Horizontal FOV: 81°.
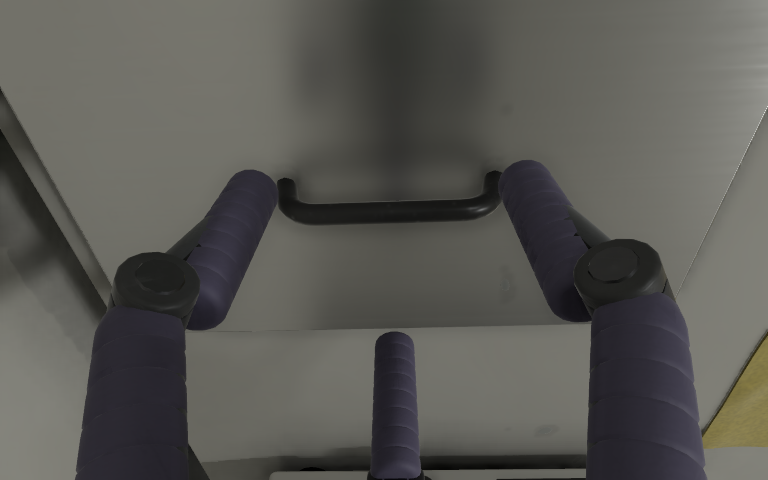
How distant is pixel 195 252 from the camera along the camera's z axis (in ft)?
0.296

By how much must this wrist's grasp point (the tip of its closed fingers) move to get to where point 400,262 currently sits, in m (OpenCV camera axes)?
(0.005, 0.003, 0.067)

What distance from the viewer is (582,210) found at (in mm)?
179

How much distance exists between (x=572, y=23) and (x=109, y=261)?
0.203 m

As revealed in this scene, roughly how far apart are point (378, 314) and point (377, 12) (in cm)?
13.2

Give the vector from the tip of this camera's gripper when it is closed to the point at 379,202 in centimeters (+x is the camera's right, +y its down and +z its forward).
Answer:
(-0.3, -2.0, 2.5)

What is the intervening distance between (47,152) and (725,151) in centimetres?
24.8

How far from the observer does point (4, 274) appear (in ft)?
0.703

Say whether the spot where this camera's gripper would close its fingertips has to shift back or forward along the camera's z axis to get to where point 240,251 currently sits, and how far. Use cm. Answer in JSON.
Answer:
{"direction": "back", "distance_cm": 3.3}

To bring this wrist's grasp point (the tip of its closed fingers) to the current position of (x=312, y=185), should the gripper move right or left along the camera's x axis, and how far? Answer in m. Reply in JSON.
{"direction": "left", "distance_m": 0.029}

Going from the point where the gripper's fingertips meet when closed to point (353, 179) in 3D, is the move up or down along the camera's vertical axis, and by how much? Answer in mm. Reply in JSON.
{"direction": "up", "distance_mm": 30}

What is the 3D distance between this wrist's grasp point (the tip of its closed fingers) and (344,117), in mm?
59

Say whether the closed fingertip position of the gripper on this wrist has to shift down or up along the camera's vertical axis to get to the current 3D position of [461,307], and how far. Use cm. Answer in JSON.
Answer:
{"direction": "down", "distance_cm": 2.5}

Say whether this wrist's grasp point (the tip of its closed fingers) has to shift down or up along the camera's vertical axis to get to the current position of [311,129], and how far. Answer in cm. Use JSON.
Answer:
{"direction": "up", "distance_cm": 4.6}

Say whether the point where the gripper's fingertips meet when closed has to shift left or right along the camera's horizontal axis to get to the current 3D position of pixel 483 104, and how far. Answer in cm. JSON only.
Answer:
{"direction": "right", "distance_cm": 3.2}

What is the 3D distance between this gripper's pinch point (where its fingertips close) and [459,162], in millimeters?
58

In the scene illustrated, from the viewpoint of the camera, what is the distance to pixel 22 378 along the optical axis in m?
0.223

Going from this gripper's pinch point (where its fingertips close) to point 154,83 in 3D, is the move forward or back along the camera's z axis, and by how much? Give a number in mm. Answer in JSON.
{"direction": "forward", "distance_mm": 21}

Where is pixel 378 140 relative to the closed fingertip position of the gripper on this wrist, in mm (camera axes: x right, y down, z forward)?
(-4, -43, 32)

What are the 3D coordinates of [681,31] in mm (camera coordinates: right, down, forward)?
(92, -64, 139)
